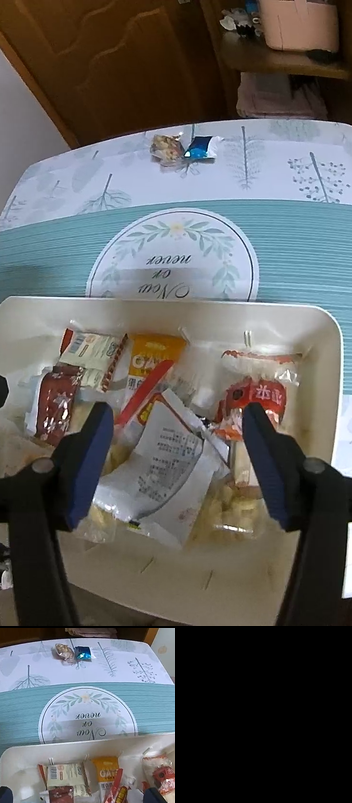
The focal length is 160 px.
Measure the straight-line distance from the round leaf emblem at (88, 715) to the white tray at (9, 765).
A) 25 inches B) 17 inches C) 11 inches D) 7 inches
D

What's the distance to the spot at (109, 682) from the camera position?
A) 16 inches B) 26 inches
A

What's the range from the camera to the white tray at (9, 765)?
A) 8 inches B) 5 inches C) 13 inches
A

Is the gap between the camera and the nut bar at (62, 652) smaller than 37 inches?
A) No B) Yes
B

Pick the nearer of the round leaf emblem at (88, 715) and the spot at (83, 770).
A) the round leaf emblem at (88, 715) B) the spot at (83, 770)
B

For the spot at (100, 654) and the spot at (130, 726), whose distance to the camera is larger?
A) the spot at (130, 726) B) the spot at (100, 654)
B

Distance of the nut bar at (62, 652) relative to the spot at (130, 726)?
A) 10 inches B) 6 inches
A

